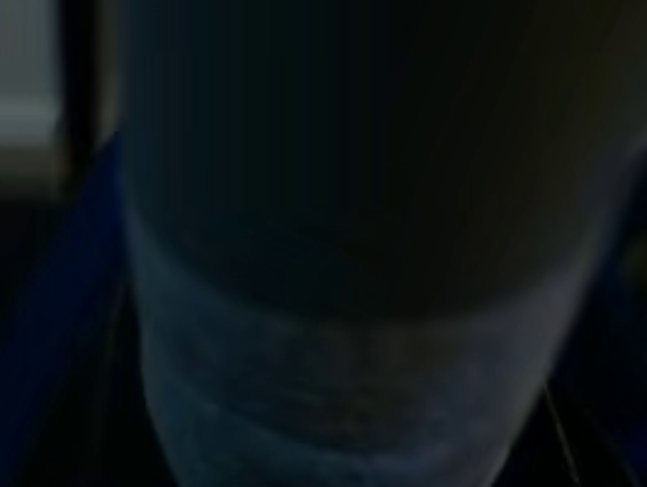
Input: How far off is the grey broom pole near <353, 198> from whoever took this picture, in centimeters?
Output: It's about 5.5 cm away.
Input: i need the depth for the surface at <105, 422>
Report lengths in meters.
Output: It's about 0.067 m away.
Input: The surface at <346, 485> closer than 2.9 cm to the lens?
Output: No
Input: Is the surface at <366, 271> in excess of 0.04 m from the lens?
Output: Yes
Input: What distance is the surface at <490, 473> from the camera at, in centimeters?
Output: 6.9 cm or so.
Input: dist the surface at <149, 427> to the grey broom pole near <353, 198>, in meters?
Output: Around 0.024 m, point to point.
